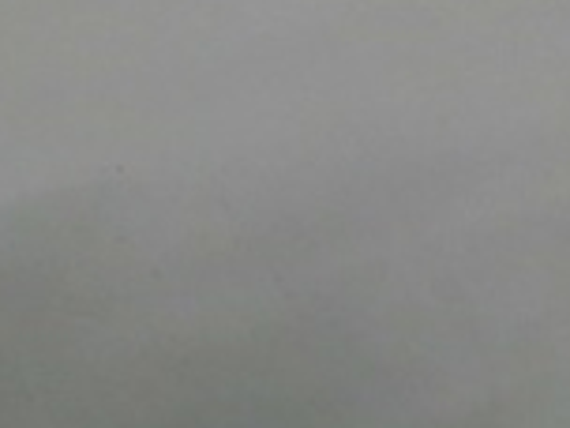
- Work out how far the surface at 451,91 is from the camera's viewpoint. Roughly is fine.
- 7 in
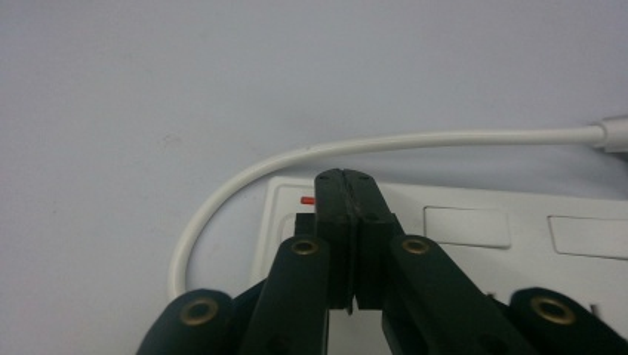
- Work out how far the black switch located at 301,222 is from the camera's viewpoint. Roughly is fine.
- 3 in
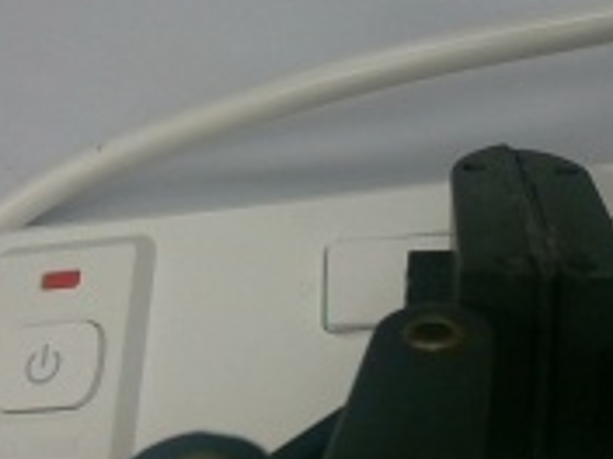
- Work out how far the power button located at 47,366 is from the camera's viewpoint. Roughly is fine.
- 5 in
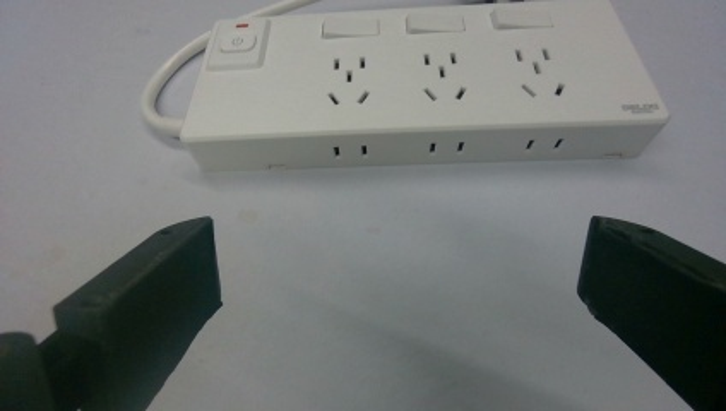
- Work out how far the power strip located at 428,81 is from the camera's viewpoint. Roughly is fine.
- 7 in
